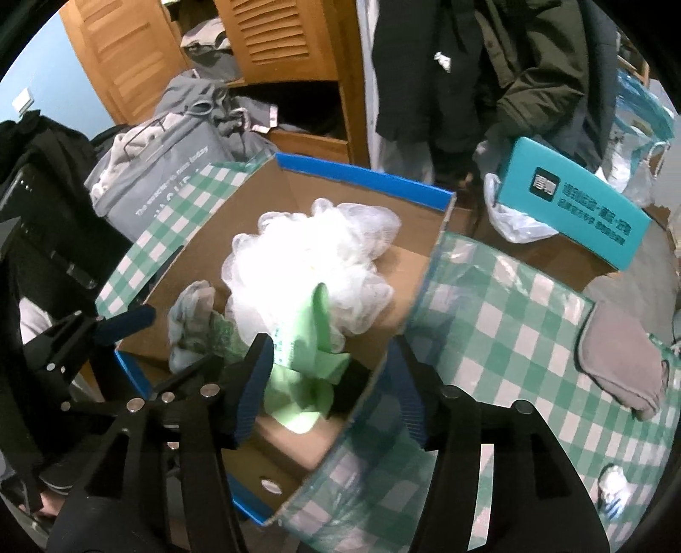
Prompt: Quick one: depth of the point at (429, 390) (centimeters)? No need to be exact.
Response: about 8 cm

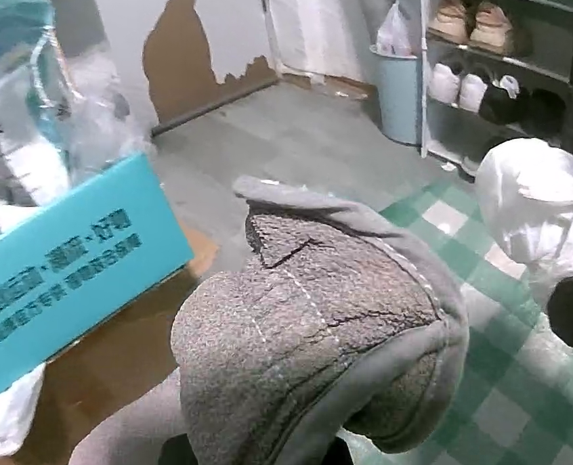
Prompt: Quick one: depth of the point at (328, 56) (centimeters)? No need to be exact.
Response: about 157 cm

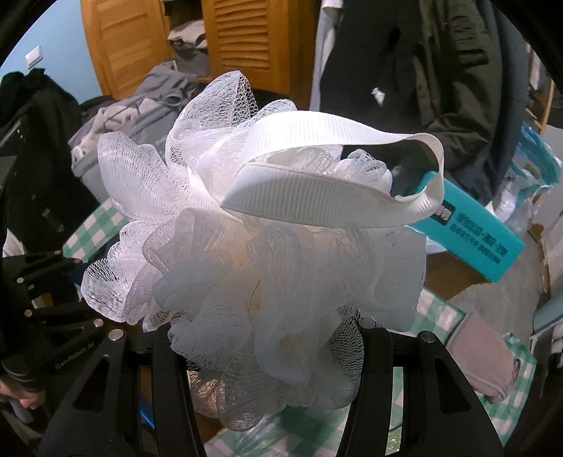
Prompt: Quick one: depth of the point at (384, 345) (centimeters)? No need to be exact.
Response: about 6 cm

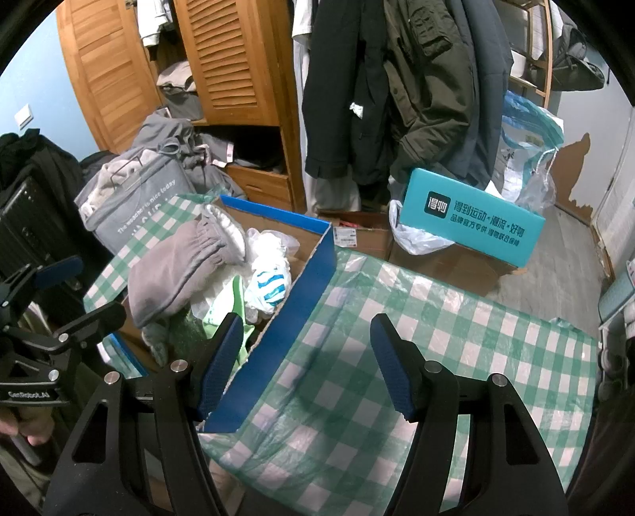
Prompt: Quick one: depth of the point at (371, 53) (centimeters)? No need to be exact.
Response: about 39 cm

